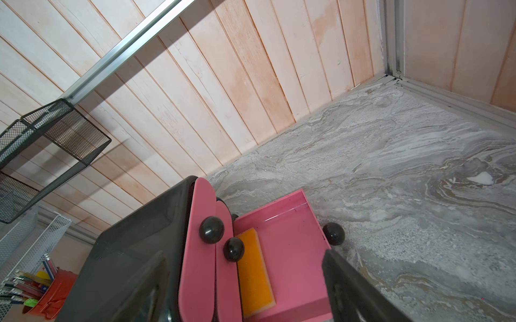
- Am I, at my fingertips, closer than 5.7cm to the black knob at (212,225)? True or false?
- False
- Am I, at my fingertips, closer than 30cm to the sponge? True or false?
- True
